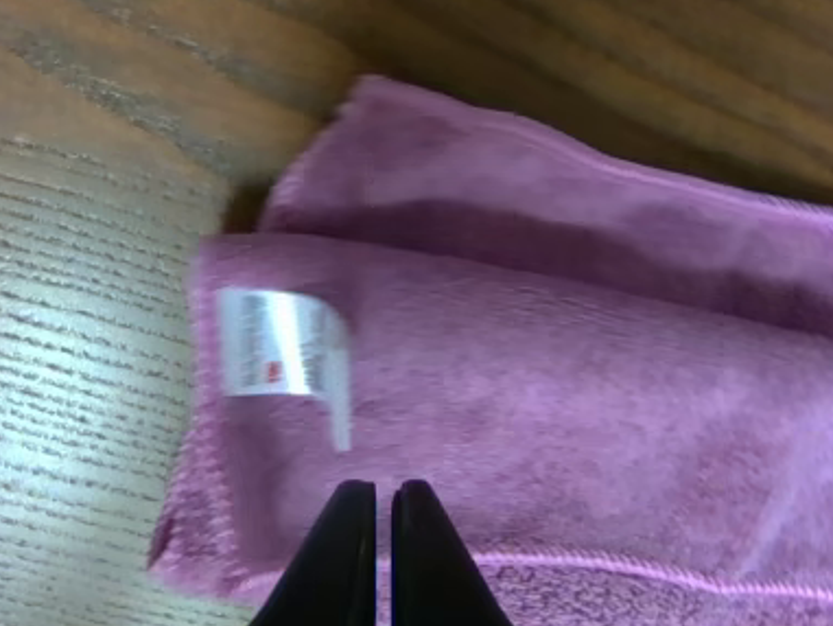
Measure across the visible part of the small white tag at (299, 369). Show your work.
True span: about 2.7 cm
Edge pixels: (221, 369), (348, 369)
Span in the image = 348 - 221 = 127 px
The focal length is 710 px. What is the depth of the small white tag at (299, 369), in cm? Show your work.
Distance from the camera = focal length * true span / span in the image = 710 * 2.7 / 127 = 15.1 cm
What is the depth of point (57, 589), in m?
0.169
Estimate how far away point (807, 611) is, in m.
0.194
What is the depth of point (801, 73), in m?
0.163
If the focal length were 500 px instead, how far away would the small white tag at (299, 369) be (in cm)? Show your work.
Distance from the camera = focal length * true span / span in the image = 500 * 2.7 / 127 = 10.6 cm
